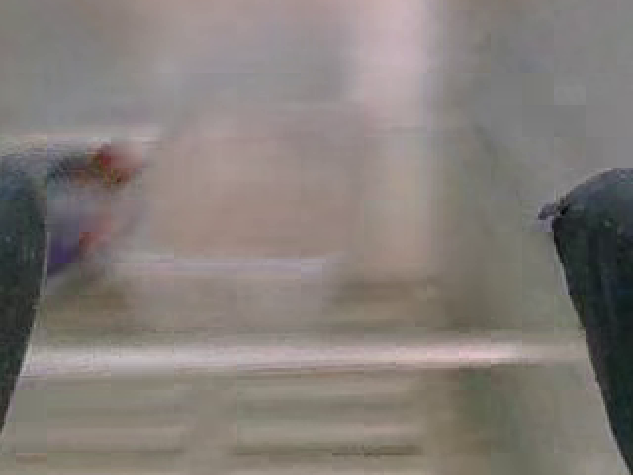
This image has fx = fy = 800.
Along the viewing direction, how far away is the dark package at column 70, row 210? about 40.8 cm
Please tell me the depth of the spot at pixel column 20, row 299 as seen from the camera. about 8.9 cm
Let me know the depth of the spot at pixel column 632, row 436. about 9.1 cm
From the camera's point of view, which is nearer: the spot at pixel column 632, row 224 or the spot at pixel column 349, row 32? the spot at pixel column 632, row 224
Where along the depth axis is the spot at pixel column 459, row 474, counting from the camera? about 48.5 cm
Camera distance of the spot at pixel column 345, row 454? about 49.6 cm
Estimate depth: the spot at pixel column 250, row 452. about 49.6 cm
